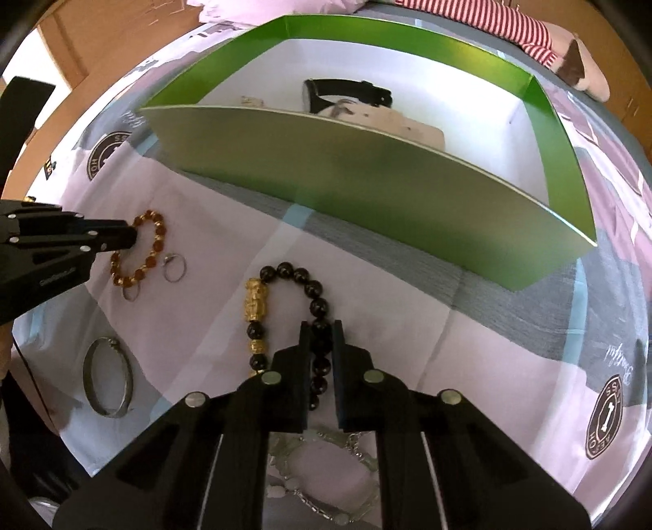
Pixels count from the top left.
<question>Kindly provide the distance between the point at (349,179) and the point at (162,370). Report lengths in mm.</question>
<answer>approximately 152 millimeters</answer>
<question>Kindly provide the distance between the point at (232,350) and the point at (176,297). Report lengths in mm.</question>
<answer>approximately 52 millimeters</answer>
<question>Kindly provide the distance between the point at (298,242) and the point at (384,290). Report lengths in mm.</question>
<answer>approximately 56 millimeters</answer>
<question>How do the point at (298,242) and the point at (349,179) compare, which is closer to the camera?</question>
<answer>the point at (349,179)</answer>
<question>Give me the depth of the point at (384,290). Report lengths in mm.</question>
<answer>approximately 132 millimeters</answer>
